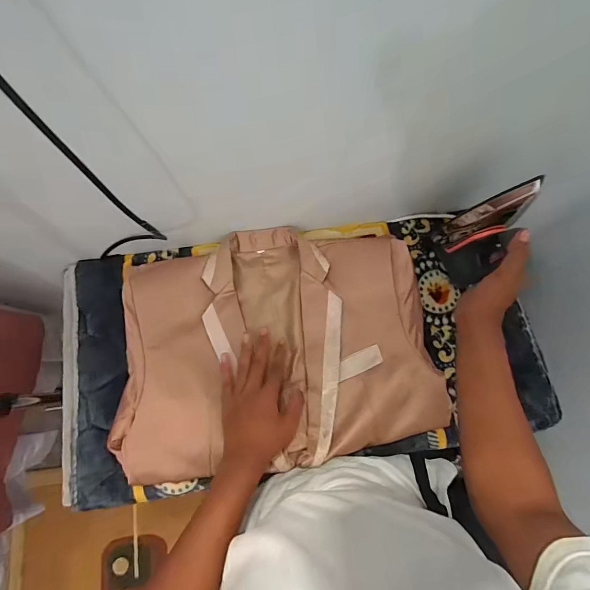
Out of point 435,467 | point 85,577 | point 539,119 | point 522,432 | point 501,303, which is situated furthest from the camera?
point 85,577

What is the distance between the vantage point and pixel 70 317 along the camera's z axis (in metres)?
0.603

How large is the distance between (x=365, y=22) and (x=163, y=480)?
1.073 meters

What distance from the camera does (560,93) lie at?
1.800 ft

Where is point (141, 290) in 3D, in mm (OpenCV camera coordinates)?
(-242, -7, 551)

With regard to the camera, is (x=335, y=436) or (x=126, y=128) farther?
(x=126, y=128)

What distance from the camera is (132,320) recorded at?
53.7 cm

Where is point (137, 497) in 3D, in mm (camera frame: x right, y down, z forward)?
(-241, 309, 536)

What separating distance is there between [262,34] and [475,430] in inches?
41.25

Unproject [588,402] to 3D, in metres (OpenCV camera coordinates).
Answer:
(0.471, 0.173, 0.562)

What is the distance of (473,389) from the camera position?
1.491 ft

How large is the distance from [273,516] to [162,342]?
296mm

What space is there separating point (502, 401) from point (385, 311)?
20.2cm

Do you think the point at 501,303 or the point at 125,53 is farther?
the point at 125,53

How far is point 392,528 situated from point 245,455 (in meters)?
0.210

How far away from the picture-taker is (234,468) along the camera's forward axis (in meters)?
0.466

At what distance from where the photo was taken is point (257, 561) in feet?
1.041

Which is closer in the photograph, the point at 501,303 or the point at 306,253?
the point at 501,303

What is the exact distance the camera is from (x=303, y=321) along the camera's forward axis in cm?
58.6

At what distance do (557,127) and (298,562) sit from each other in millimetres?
696

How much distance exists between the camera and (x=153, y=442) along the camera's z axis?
20.24 inches

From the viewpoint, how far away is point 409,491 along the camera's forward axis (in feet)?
1.514

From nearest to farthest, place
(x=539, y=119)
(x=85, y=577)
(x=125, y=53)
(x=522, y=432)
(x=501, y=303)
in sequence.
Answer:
(x=522, y=432) → (x=501, y=303) → (x=539, y=119) → (x=125, y=53) → (x=85, y=577)
